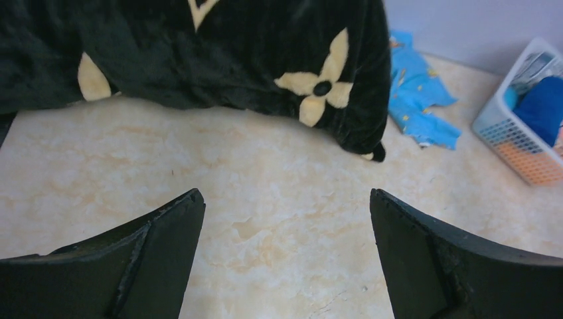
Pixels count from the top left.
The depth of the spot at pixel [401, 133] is 58 cm.
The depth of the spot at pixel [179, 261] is 12 cm.
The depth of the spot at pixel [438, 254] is 8 cm.
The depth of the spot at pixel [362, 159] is 53 cm.
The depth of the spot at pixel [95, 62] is 35 cm.
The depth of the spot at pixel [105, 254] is 7 cm.
